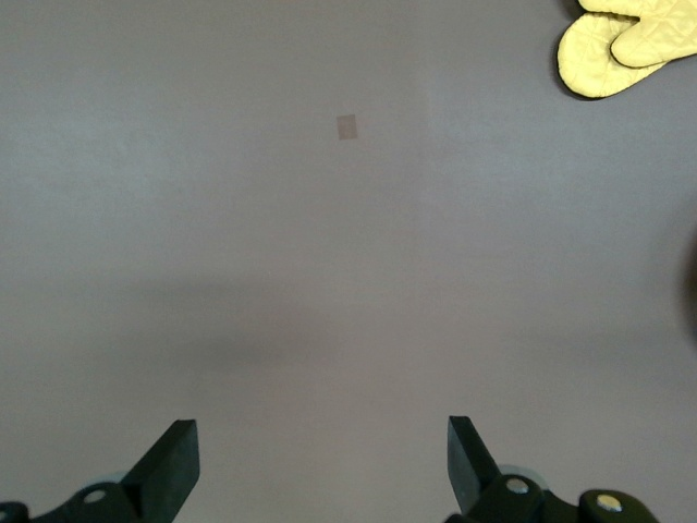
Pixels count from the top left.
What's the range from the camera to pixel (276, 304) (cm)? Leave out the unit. 57.0
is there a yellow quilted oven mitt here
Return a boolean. True
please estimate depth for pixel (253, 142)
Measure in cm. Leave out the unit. 54.1
